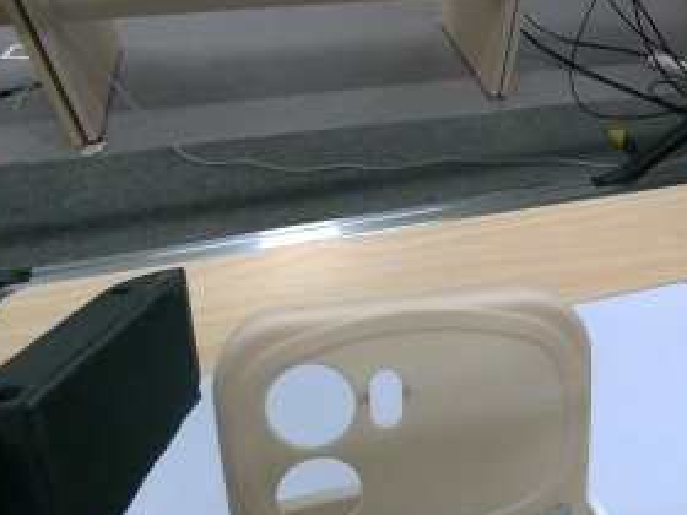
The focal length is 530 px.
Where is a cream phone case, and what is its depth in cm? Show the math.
Position in the image: (408, 432)
Edge pixels: (217, 415), (590, 415)
Apparent span = 590 - 217 = 373 px
Actual span ≈ 8.3 cm
Depth = focal length · actual span / apparent span = 530 · 8.3 / 373 = 11.8 cm
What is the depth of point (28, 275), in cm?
111.1
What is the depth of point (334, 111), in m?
1.591
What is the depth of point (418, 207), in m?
1.328
